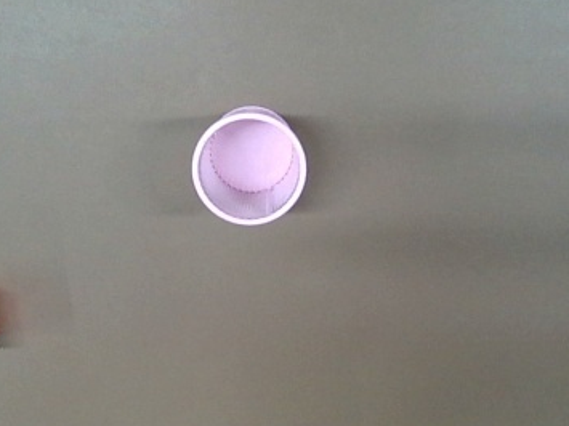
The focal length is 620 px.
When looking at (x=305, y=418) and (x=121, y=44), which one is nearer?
(x=121, y=44)

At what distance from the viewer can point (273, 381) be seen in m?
0.651

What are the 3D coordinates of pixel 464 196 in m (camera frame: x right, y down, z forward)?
(0.175, -0.016, 0.608)

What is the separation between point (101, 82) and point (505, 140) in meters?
0.382

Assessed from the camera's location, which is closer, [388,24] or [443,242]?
[388,24]

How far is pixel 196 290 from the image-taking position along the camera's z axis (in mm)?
624

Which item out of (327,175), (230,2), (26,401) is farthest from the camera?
(26,401)

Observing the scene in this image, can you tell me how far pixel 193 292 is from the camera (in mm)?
624

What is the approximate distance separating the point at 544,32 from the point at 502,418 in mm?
402

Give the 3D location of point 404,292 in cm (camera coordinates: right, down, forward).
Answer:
(12.2, 8.1, 63.0)

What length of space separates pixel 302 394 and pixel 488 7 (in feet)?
1.387

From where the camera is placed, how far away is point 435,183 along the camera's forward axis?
60.4 cm

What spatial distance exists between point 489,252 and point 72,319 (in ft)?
1.403

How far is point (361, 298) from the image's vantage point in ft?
2.070

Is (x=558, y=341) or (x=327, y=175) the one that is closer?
(x=327, y=175)

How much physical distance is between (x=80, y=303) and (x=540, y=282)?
46.9 centimetres

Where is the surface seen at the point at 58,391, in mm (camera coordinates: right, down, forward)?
(-240, 190, 647)

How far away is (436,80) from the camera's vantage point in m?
0.581

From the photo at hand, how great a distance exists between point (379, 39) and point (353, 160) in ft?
0.369

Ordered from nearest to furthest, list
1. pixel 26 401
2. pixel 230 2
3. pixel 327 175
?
pixel 230 2 < pixel 327 175 < pixel 26 401

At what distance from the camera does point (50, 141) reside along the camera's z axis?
583 mm

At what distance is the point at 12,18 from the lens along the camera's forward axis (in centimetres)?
55.7

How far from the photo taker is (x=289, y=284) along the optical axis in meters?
0.625
